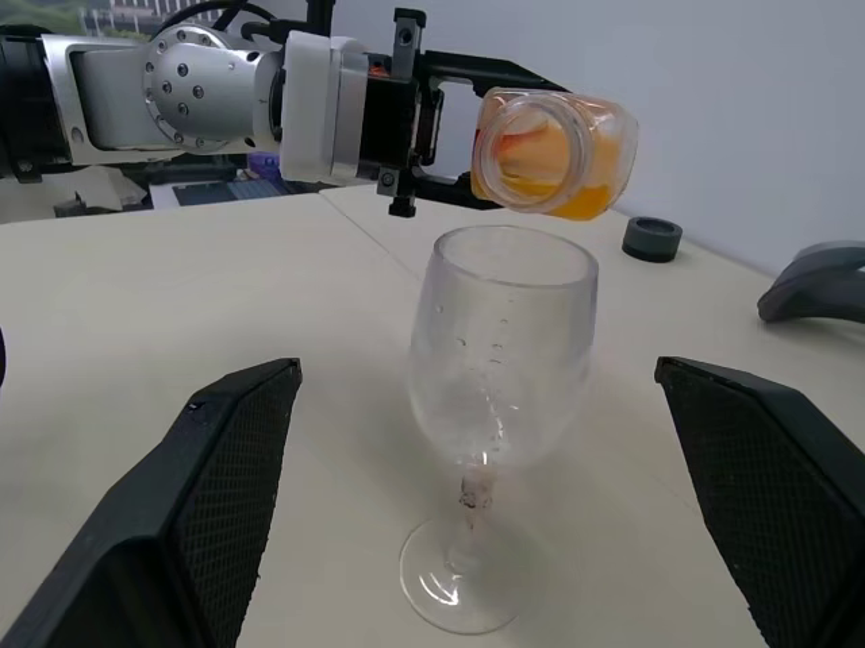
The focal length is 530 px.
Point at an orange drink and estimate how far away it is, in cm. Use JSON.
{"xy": [594, 172], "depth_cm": 20.6}
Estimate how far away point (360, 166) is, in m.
0.24
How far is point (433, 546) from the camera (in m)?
0.28
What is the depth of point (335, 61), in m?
0.22
